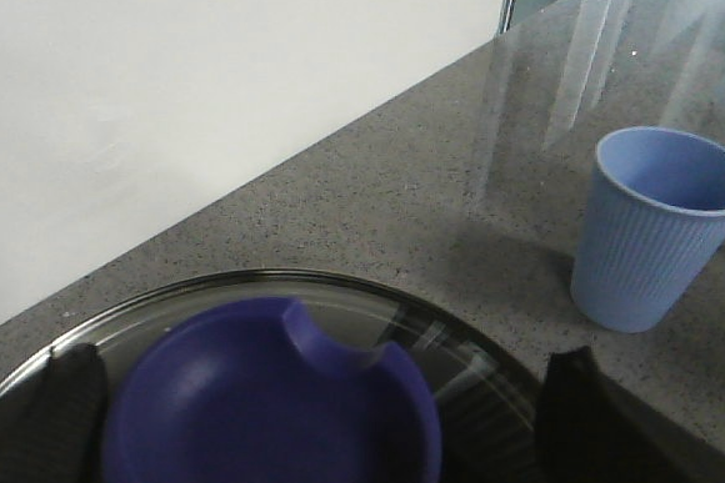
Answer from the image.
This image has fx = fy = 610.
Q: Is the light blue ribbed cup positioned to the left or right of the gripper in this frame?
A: right
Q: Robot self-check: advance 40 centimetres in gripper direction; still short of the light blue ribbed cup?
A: no
